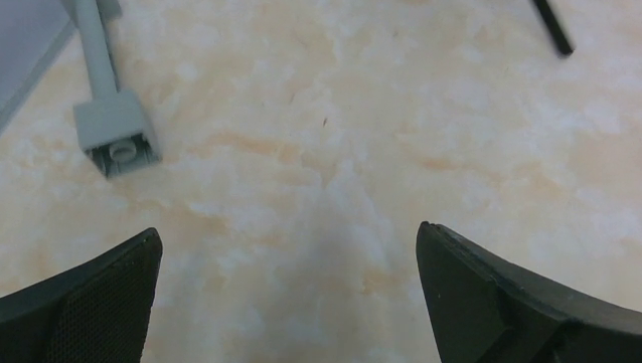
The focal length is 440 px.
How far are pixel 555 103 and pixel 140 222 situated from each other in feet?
0.786

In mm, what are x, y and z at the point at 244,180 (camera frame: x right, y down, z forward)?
(-41, -1, 230)

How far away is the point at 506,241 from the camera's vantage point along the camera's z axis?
0.710ft

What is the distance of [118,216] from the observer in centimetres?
21.9

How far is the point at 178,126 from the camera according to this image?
0.246 metres

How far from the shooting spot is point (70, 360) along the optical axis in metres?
0.084

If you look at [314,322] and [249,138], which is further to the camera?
[249,138]

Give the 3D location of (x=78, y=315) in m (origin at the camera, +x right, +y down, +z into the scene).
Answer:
(-0.050, 0.028, 0.086)

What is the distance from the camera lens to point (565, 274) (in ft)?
0.687

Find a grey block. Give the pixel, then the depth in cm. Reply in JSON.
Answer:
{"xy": [108, 109], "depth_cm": 21.1}

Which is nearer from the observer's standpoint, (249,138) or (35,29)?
(249,138)

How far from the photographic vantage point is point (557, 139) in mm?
244

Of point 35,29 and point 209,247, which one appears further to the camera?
point 35,29

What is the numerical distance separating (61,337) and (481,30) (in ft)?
0.927

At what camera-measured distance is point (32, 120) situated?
246 mm

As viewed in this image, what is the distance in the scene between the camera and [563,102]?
25.6 cm

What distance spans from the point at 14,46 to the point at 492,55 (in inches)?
12.01

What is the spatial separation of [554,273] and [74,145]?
259 millimetres
